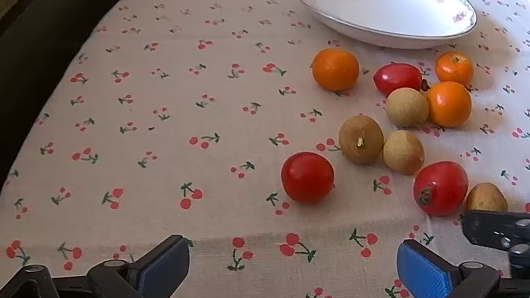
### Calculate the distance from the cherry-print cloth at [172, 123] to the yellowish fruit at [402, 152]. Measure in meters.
roughly 0.152 meters

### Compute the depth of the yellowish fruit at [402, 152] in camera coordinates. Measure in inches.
8.5 inches from the camera.

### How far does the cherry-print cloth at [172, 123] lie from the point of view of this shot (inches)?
Approximately 9.7 inches.

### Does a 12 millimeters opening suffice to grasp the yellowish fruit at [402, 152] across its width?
No

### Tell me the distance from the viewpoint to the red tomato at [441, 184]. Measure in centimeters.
It's 19.7 centimeters away.

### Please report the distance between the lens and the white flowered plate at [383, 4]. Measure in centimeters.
It's roughly 37.6 centimeters from the lens.

